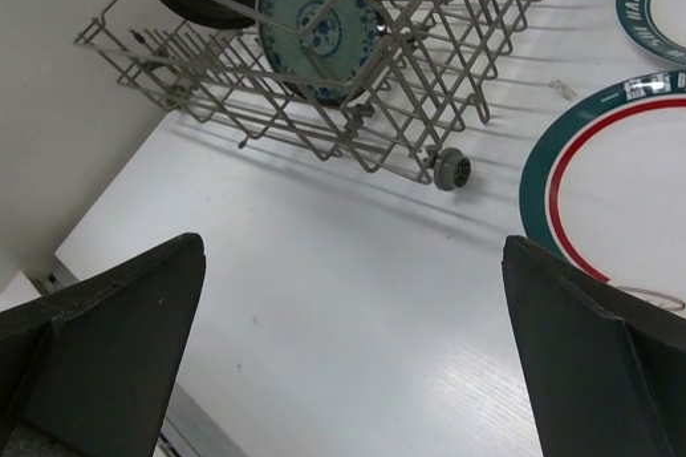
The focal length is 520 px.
direction to move the green-rimmed plate seen at (678,197) to reach the pale teal patterned plate seen at (320,17), left or right: left
The vertical direction in the picture that takes the pale teal patterned plate seen at (320,17) to the green-rimmed plate seen at (678,197) is down.
